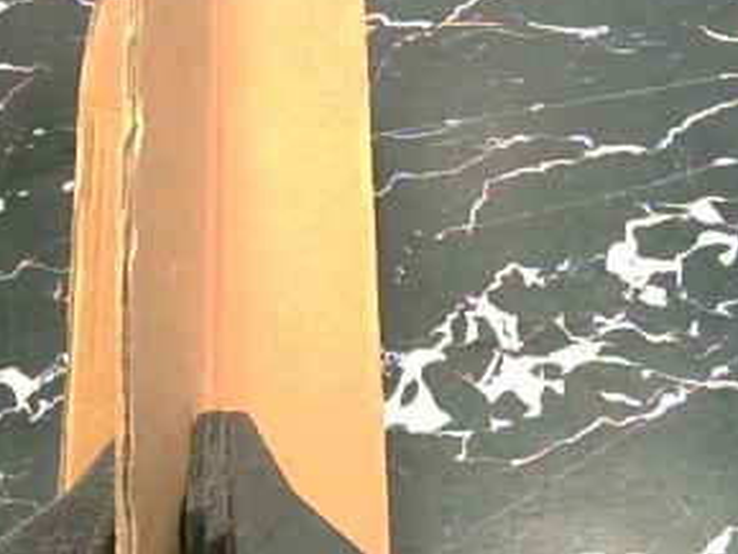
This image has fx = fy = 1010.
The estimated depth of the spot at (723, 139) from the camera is 13.7 inches.
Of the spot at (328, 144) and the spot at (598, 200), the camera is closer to the spot at (328, 144).
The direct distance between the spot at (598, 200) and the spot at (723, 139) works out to 1.8 inches.
